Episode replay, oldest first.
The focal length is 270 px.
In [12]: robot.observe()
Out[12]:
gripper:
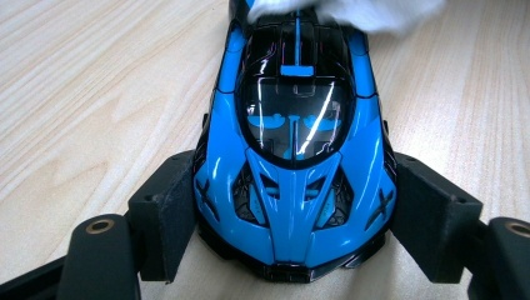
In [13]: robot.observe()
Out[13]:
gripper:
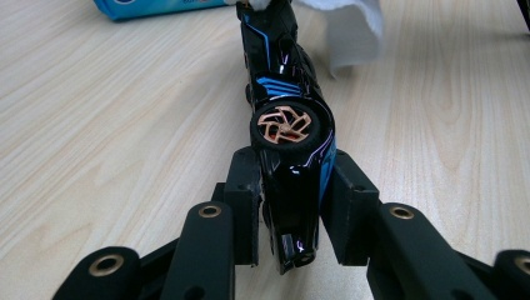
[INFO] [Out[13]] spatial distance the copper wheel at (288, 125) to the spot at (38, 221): 14.4 centimetres
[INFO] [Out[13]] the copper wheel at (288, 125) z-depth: 7.2 centimetres
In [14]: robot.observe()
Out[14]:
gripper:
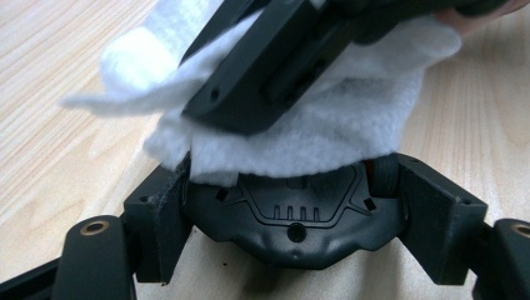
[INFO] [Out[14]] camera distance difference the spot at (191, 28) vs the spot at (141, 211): 2.2 centimetres
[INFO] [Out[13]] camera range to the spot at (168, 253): 6.6 centimetres
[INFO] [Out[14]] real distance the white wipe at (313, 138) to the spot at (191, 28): 5.0 centimetres
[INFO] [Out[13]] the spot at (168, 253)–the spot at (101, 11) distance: 30.7 centimetres
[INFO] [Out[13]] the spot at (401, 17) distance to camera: 25.7 centimetres
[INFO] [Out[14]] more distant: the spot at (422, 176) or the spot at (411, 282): the spot at (411, 282)
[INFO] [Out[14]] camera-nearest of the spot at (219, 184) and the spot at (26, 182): the spot at (219, 184)
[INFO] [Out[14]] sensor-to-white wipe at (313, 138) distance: 8.5 centimetres
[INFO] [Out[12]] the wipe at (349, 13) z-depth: 9.8 centimetres
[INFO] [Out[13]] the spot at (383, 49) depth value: 22.4 centimetres
